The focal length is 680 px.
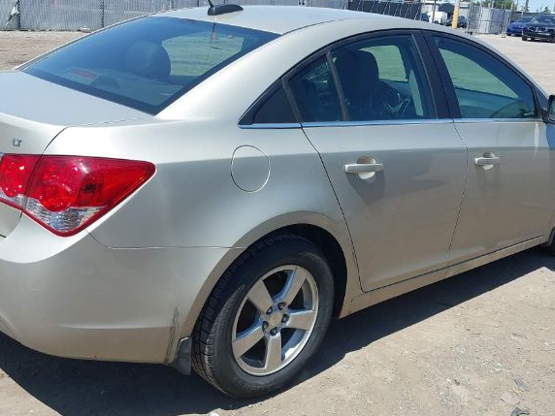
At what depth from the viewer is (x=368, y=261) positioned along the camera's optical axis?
3.41m

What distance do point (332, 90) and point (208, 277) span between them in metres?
1.17

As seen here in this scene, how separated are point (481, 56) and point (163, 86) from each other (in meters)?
2.22

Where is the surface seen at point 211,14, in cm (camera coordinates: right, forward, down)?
(-36, 370, -106)

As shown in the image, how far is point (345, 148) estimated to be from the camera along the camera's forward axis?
10.4 feet

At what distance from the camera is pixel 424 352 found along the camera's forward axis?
370 centimetres

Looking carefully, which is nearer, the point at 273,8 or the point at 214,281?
the point at 214,281

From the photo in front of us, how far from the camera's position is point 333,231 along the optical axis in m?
3.14

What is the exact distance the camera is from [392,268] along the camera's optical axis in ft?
11.8

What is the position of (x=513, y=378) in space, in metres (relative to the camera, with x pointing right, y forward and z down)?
(1.21, 3.51, 0.88)

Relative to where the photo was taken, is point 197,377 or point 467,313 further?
point 467,313

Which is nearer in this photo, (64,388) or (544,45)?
(64,388)

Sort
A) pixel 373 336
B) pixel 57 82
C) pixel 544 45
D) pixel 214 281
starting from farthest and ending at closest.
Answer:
pixel 544 45 > pixel 373 336 > pixel 57 82 > pixel 214 281

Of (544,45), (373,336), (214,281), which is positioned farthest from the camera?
(544,45)

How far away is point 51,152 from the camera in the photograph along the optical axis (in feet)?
8.12

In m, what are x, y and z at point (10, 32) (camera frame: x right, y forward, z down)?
(-8.93, 22.74, -5.87)

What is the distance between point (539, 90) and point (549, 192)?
681mm

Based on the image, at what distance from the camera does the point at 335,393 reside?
3.26 metres

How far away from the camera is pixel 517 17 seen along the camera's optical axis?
60.8 meters

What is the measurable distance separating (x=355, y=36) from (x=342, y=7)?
115ft

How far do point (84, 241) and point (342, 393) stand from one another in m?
1.49

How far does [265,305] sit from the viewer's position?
3028 millimetres

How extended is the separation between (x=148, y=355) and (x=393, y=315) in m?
1.85
